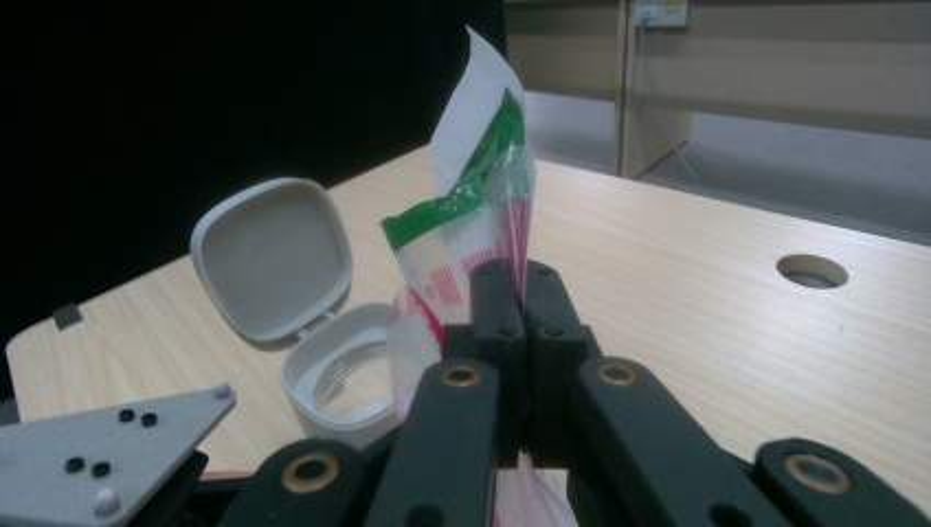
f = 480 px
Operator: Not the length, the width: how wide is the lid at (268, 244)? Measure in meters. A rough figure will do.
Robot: roughly 0.07 m
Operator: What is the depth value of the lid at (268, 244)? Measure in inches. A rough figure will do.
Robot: roughly 9 in
